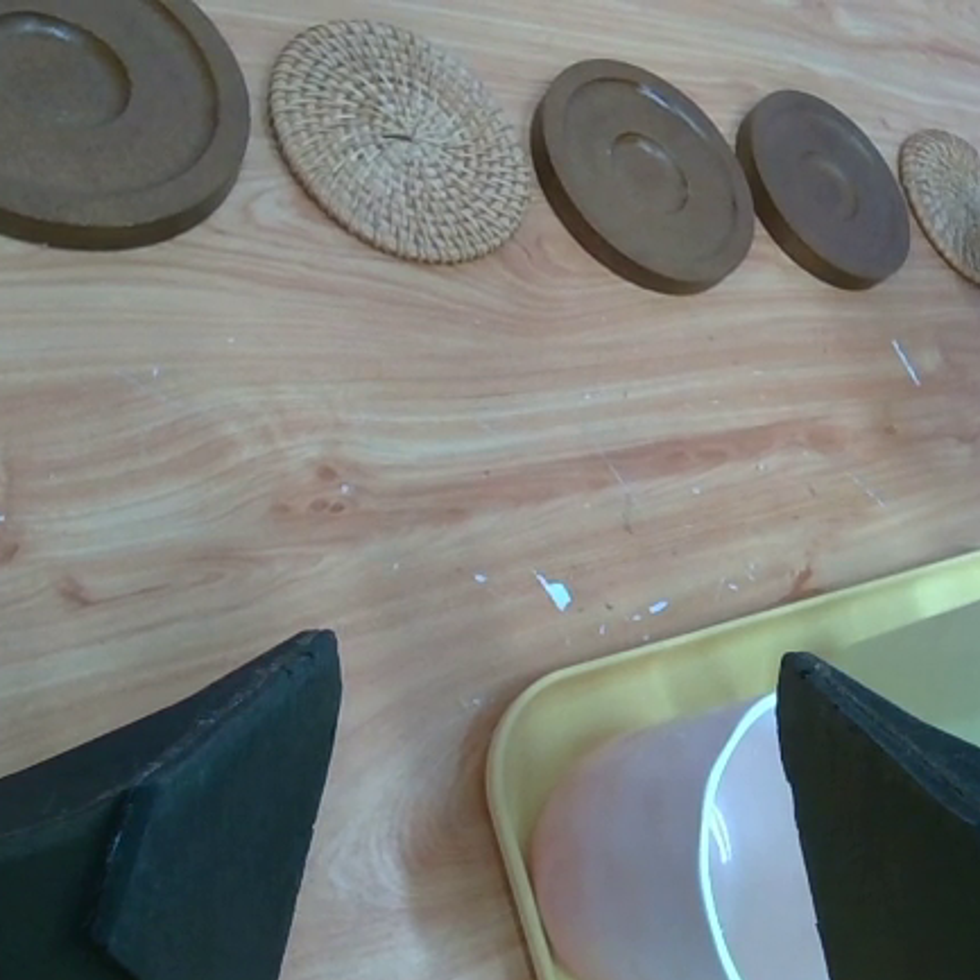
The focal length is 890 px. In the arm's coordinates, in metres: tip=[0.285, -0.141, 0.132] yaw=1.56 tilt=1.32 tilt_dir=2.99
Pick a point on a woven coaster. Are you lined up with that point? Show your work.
Woven coaster: pixel (392, 134)
Going straight down, the gripper lands at: (350, 764)
Gap right in the image ≈ -0.015 m, after correcting for the viewing angle (in raw pixels, the point is right of the landing spot)
Gap up in the image ≈ 0.220 m
Image right, in the arm's axes = (cos(yaw), sin(yaw)) = (cos(1.56), sin(1.56)) = (0.011, 1.000)
Image up, in the arm's axes = (-sin(yaw), cos(yaw)) = (-1.000, 0.011)
Move = gap right · image right + gap up · image up = -0.015 · (0.011, 1.000) + 0.220 · (-1.000, 0.011) = (-0.220, -0.013) m
New position = tip + move = (0.285, -0.141) + (-0.220, -0.013) = (0.065, -0.154) m
Length of the move = √((-0.220)² + (-0.013)²) = 0.220 m
Lined up (within 0.02 m)? 0.220 ≥ 0.02, so no
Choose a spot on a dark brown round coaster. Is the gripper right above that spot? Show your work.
Dark brown round coaster: pixel (643, 182)
Going straight down, the gripper lands at: (350, 764)
Gap right in the image ≈ 0.092 m
Gap up in the image ≈ 0.252 m
Image right, in the arm's axes = (cos(yaw), sin(yaw)) = (cos(1.56), sin(1.56)) = (0.011, 1.000)
Image up, in the arm's axes = (-sin(yaw), cos(yaw)) = (-1.000, 0.011)
Move = gap right · image right + gap up · image up = 0.092 · (0.011, 1.000) + 0.252 · (-1.000, 0.011) = (-0.251, 0.095) m
New position = tip + move = (0.285, -0.141) + (-0.251, 0.095) = (0.034, -0.046) m
Length of the move = √((-0.251)² + 0.095²) = 0.268 m
Lined up (within 0.02 m)? 0.268 ≥ 0.02, so no
